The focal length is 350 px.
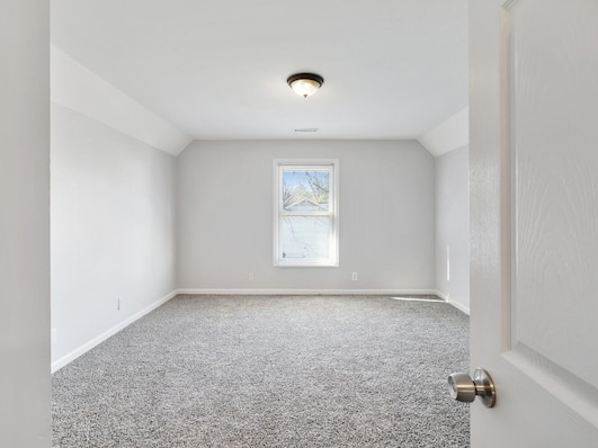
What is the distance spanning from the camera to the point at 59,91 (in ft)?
8.95

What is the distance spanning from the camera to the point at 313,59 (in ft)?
8.41

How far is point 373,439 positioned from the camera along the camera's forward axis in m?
1.83

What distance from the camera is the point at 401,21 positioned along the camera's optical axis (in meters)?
2.07

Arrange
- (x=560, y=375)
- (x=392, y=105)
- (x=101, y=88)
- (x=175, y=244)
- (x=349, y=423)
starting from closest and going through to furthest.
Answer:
(x=560, y=375), (x=349, y=423), (x=101, y=88), (x=392, y=105), (x=175, y=244)

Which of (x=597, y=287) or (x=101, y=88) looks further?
(x=101, y=88)

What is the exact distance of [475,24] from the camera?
682 millimetres

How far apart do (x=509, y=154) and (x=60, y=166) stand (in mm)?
3206

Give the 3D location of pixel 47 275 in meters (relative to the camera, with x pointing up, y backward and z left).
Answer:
(-0.10, -0.72, 0.51)

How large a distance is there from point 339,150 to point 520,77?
15.9 ft

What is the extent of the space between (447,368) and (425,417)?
0.80m

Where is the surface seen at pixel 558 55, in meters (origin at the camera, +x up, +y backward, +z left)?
(0.22, -0.45, -0.34)

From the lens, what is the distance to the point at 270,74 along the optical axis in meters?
2.86

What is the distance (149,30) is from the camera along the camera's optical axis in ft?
7.19

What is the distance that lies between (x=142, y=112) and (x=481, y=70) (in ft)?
12.4

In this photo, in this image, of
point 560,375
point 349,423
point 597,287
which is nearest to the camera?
point 597,287

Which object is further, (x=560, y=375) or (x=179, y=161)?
(x=179, y=161)

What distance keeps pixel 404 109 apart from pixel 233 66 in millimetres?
1974

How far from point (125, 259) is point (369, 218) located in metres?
3.33

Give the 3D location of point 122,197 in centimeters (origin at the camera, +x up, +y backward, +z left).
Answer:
(28, -380, 190)

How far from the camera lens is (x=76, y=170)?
3.03 m

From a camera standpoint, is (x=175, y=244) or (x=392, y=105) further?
(x=175, y=244)

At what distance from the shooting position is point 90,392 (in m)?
2.38
